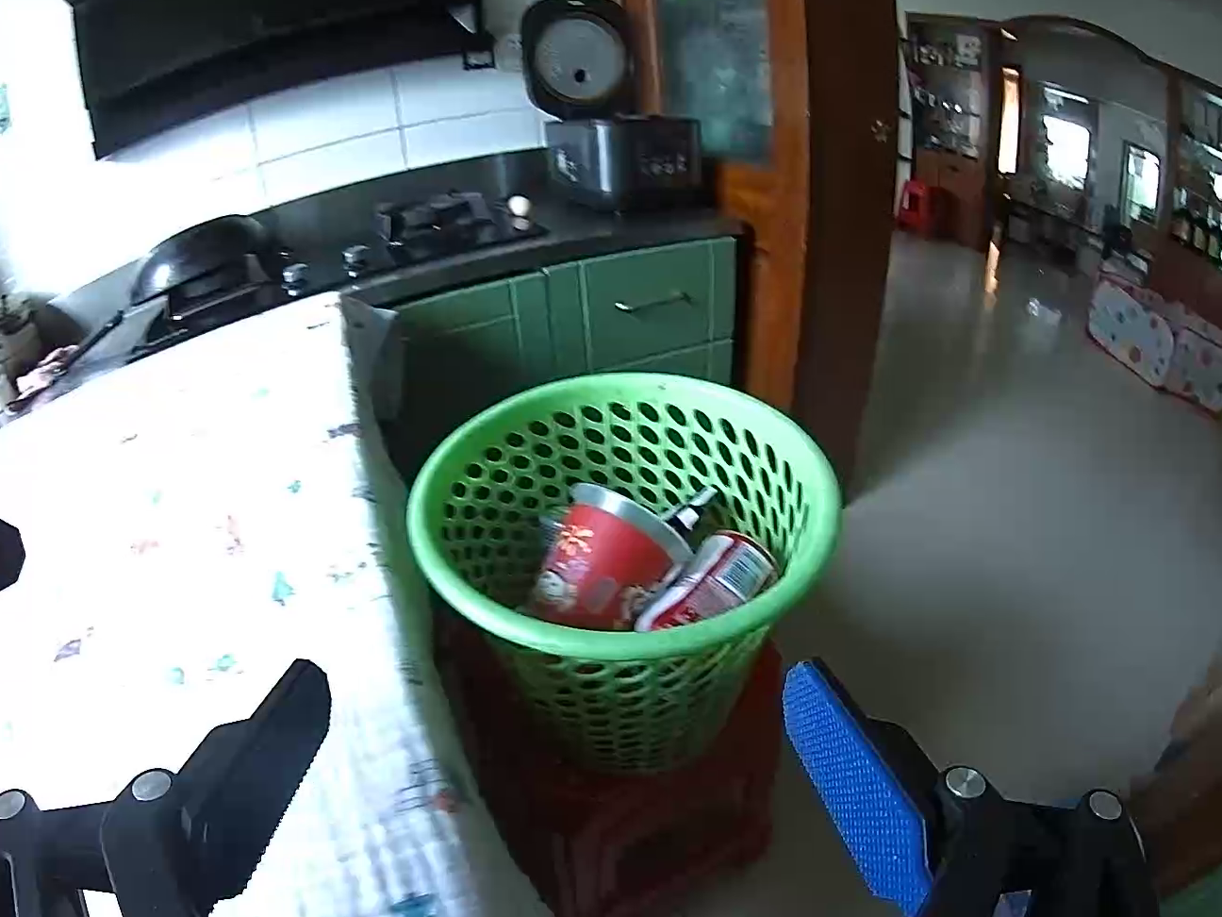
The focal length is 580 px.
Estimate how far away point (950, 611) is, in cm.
111.3
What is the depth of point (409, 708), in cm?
22.8
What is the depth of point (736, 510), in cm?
46.0
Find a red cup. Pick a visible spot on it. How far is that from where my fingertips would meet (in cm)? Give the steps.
Where the fingertips would meet: at (557, 664), depth ≈ 12.9 cm
Red cup: at (614, 553), depth ≈ 35.1 cm
Forward = object depth − fingertip depth = 35.1 − 12.9 = 22.2 cm
Right of the fingertips ≈ 3.6 cm
Down from the fingertips ≈ -0.7 cm
Straight-line distance = √(forward² + right² + down²) = √(22.2² + 3.6² + (-0.7)²) = 22.5 cm
